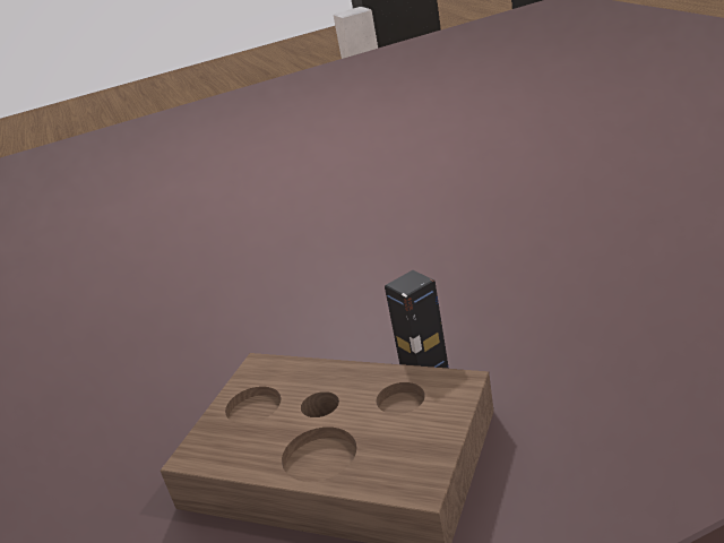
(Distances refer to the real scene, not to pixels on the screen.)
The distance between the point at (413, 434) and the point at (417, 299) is 3.7 in.
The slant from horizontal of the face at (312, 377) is 0 deg.
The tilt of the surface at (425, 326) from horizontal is 90 deg.
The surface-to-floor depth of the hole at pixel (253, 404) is 0.3 in.
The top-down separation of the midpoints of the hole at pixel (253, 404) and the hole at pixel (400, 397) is 3.8 in.
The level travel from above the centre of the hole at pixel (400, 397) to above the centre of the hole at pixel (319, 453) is 2.5 in.
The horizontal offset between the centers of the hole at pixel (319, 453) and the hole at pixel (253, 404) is 2.8 in.
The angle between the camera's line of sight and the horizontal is 29 deg.
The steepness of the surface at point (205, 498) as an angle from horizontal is 90 deg.
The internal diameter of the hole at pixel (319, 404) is 1.0 in.
